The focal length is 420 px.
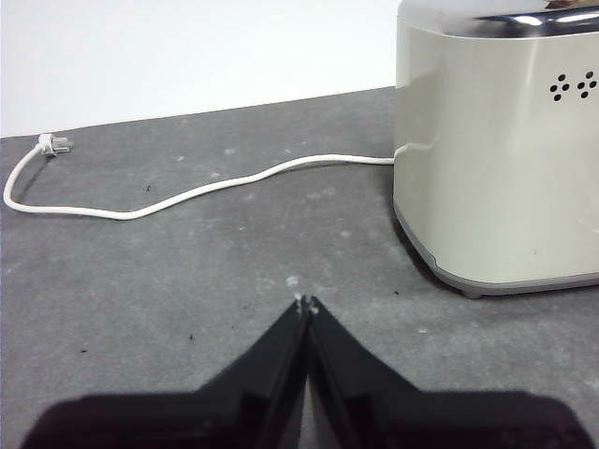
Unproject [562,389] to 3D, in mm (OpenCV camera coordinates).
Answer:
(139, 89, 231)

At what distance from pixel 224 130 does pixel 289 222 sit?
299 mm

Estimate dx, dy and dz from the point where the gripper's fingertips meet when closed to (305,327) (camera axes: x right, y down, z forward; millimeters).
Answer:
(0, 0, -23)

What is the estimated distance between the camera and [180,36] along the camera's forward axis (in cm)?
67.4

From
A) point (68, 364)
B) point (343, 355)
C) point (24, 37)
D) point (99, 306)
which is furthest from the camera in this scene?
point (24, 37)

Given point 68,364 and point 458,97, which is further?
point 68,364

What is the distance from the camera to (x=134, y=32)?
0.661m

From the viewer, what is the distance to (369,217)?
1.302 feet

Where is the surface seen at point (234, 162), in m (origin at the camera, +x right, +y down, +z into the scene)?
(-0.091, -0.080, 0.537)

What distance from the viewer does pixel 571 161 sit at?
0.727ft

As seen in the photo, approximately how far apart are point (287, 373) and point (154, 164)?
51.6 cm

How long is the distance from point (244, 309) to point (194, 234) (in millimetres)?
123

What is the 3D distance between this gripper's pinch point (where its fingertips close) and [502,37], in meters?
0.162

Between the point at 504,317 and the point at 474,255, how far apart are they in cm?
4.8

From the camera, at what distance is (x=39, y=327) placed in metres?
0.313

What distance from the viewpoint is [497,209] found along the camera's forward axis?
0.802 ft

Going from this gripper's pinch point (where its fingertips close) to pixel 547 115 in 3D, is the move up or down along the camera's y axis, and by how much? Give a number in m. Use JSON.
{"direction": "up", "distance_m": 0.081}

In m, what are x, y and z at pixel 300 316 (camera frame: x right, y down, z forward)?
(-0.002, 0.025, 0.115)

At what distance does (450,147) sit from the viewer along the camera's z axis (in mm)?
245

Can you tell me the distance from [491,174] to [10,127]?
0.775m

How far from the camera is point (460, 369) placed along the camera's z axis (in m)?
0.249

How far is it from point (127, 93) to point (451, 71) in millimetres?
624

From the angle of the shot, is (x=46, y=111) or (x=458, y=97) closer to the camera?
(x=458, y=97)

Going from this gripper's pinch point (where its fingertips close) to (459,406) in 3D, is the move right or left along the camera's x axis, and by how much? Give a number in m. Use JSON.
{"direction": "right", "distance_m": 0.020}

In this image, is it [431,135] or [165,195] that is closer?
[431,135]

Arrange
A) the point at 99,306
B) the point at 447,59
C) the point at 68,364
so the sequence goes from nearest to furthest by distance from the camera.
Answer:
the point at 447,59, the point at 68,364, the point at 99,306

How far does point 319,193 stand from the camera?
446 millimetres
